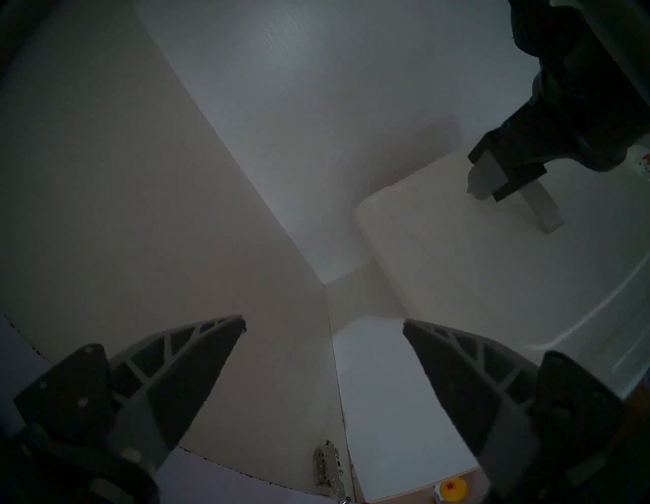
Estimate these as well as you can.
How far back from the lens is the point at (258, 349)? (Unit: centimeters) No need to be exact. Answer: 29
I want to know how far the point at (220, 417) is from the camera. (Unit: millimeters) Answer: 188
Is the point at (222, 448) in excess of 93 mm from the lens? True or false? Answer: true
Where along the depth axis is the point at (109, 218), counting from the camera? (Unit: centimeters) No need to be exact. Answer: 18
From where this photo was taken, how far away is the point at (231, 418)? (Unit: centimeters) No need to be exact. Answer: 20
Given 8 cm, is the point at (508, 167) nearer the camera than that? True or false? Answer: false
